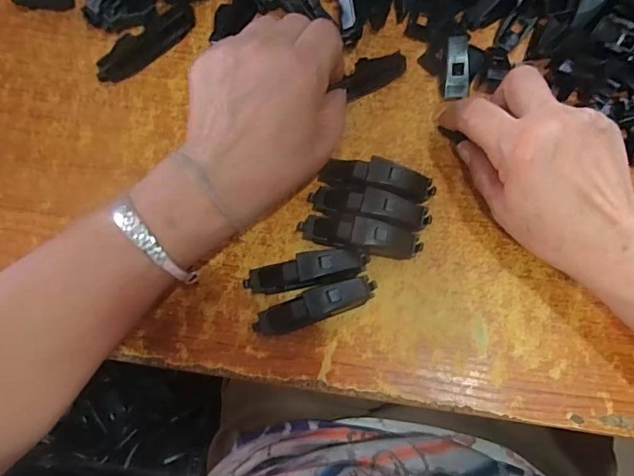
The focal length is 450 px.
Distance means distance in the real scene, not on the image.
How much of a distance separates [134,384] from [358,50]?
0.564 metres

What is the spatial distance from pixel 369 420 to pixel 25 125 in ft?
1.190

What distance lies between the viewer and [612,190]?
0.237 m

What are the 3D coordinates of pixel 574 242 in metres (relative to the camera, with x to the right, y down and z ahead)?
(0.143, 0.003, 0.237)

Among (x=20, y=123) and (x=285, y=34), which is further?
(x=20, y=123)

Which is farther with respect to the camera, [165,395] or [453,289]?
[165,395]

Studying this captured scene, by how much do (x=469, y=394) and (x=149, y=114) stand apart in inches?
11.75

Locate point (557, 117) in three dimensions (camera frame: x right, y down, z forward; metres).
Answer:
(0.132, -0.065, 0.242)

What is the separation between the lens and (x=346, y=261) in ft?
0.962

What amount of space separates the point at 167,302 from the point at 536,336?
0.248 m

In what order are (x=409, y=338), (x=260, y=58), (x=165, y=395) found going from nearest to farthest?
(x=260, y=58)
(x=409, y=338)
(x=165, y=395)

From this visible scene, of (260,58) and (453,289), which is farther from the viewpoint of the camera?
(453,289)

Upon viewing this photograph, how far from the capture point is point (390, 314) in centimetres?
29.5

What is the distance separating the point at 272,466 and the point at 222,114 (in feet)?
0.976

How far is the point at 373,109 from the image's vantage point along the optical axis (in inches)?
13.21

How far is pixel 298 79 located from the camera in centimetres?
25.2

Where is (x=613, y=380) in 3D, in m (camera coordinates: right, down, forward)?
(0.194, 0.093, 0.271)

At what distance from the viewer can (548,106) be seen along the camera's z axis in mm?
250

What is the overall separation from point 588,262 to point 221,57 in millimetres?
231

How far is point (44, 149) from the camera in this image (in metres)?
0.348

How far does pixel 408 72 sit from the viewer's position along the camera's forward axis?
34.2 cm

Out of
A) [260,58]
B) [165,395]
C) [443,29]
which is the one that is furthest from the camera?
[165,395]

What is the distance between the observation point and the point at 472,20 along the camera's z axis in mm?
343
